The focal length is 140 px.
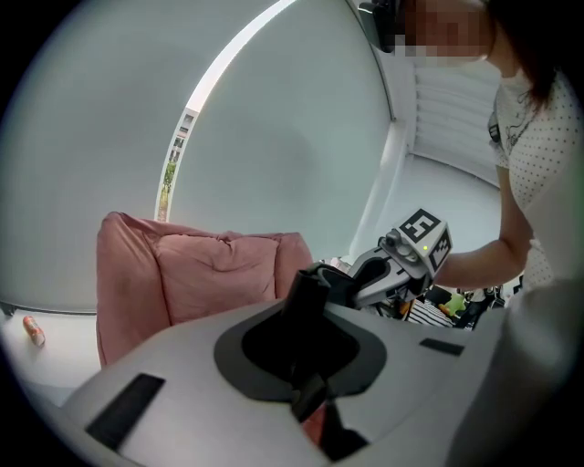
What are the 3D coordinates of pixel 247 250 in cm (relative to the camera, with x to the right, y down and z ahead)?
(-13.9, 5.1, 40.1)

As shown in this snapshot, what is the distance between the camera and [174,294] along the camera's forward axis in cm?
24.1

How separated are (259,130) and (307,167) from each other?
29.8cm

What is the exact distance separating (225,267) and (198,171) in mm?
291

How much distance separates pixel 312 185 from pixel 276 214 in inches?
10.72

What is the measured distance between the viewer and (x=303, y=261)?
0.528 m

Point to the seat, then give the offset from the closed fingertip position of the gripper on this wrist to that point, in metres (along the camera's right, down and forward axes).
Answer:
[202,275], offset (-0.228, 0.047, 0.177)

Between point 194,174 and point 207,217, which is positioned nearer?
point 194,174

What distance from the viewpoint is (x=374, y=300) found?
0.592 feet

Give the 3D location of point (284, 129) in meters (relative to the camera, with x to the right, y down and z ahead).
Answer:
(-0.038, -0.414, 0.467)

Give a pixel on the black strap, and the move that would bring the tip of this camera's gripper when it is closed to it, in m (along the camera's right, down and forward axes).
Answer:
(309,306), offset (0.002, -0.007, -0.029)

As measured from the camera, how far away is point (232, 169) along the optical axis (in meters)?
0.407

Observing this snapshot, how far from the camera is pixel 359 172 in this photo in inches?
43.89

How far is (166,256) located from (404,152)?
2915mm

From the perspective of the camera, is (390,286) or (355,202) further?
(355,202)

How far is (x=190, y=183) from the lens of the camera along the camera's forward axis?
0.335m

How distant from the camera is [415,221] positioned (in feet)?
0.604

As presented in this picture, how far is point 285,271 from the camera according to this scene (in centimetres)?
49.7
